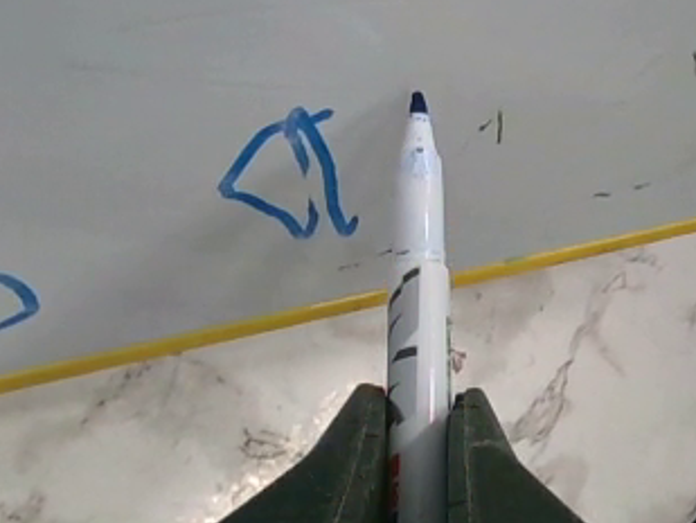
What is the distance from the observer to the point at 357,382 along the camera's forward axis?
0.854ft

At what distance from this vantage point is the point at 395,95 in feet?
0.522

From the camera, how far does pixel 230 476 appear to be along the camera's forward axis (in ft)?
0.782

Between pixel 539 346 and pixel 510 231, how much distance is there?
0.323 ft

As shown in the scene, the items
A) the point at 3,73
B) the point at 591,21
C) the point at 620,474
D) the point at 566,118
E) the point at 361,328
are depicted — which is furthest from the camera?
the point at 620,474

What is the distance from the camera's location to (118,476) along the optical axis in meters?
0.225

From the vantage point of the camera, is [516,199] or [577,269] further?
[577,269]

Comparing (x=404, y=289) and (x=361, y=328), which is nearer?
(x=404, y=289)

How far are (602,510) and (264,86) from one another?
0.695 ft

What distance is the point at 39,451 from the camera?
8.61 inches

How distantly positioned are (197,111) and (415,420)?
6.2 cm

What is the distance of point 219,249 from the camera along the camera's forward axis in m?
0.178

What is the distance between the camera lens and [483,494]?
0.315 ft

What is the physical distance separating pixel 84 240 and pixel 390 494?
7.7cm

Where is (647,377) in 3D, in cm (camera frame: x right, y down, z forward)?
(11.1, 4.3, 31.5)

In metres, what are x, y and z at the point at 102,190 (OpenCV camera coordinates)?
(-0.041, -0.012, 0.156)

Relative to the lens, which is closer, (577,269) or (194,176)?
(194,176)

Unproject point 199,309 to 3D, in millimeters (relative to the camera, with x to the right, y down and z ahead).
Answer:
(-31, 10, 192)

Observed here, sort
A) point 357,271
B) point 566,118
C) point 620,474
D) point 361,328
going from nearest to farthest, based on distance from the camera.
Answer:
point 566,118
point 357,271
point 361,328
point 620,474

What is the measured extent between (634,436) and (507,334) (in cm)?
6.6

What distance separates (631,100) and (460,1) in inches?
2.14

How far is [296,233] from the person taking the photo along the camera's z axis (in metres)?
0.181

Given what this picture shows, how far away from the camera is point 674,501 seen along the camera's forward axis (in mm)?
311
